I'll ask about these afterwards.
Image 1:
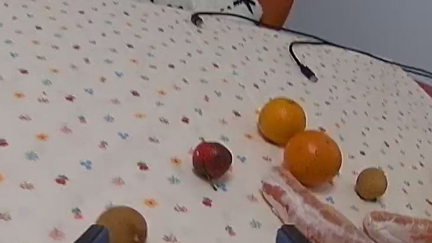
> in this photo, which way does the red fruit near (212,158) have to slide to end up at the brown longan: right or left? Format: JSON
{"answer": "left"}
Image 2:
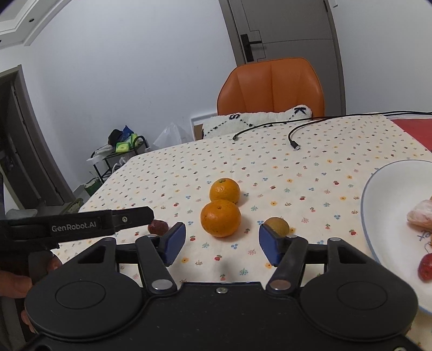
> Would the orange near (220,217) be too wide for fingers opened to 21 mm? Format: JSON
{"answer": true}
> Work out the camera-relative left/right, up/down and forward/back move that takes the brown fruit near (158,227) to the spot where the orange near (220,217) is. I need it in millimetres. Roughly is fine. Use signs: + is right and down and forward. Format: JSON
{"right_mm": 76, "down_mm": -19, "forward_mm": -26}
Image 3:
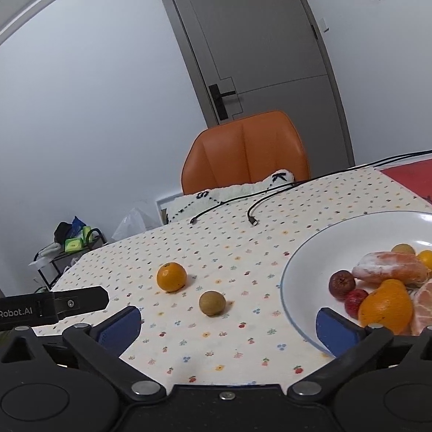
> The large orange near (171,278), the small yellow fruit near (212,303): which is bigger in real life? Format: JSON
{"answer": "large orange"}
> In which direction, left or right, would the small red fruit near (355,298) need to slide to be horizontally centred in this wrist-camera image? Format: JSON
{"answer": "left"}
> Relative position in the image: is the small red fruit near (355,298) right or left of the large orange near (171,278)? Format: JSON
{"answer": "right"}
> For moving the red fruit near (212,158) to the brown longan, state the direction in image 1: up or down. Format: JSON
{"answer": "down"}
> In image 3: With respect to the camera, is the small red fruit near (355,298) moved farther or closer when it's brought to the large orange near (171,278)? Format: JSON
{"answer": "farther"}
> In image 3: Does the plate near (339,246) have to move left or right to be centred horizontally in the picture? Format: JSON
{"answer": "left"}
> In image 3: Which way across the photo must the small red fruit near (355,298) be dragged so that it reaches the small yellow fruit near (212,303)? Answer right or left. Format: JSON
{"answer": "left"}
